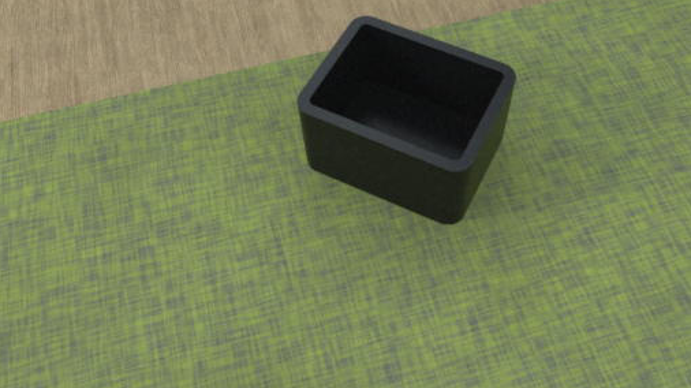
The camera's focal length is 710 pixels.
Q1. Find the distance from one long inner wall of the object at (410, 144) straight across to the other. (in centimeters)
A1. approx. 6.0 centimeters

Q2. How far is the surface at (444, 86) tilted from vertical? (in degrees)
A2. approx. 0°

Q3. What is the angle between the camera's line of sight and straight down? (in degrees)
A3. approx. 32°

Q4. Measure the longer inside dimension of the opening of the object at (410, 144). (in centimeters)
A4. approx. 8.1 centimeters

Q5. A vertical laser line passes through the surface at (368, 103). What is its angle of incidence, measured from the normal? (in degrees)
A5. approx. 0°

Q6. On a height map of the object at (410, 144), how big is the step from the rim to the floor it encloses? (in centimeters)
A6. approx. 4.4 centimeters

